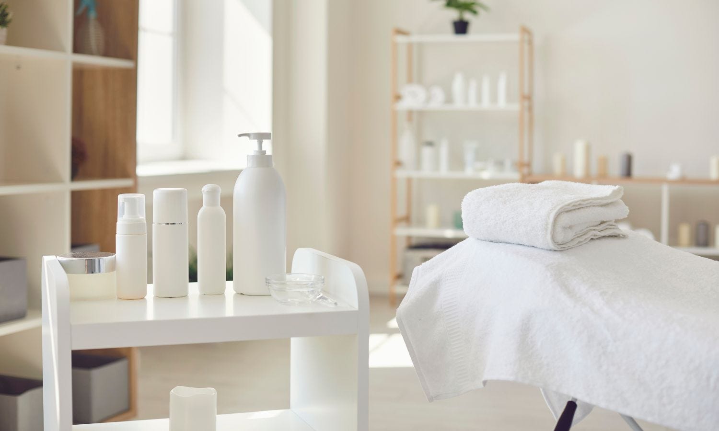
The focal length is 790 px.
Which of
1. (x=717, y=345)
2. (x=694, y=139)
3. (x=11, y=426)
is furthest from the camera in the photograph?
(x=694, y=139)

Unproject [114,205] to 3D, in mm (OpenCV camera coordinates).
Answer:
(-763, -31, 2461)

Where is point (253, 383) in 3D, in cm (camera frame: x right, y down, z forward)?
(-39, 63, 293)

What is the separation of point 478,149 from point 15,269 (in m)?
2.99

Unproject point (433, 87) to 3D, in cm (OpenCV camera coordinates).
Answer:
(42, -72, 445)

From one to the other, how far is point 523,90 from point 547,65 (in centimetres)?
23

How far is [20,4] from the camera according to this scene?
7.40 ft

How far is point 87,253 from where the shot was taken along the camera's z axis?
1.43m

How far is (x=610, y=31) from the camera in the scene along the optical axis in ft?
14.2

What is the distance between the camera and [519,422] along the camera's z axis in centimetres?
255

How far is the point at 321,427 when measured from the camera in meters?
1.49

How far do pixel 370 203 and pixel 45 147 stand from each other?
2713 millimetres

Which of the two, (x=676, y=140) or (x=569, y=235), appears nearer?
(x=569, y=235)

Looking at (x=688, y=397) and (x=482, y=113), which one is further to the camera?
(x=482, y=113)

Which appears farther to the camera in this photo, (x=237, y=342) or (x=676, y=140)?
(x=676, y=140)

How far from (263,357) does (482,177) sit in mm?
1559

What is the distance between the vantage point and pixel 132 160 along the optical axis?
96.9 inches

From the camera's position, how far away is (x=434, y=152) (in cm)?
464

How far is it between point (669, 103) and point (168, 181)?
2694mm

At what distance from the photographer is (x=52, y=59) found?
2197 millimetres

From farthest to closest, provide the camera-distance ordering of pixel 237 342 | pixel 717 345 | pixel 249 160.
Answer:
pixel 237 342 → pixel 249 160 → pixel 717 345

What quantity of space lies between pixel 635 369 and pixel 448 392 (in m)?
0.38

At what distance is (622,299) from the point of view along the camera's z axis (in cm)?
130
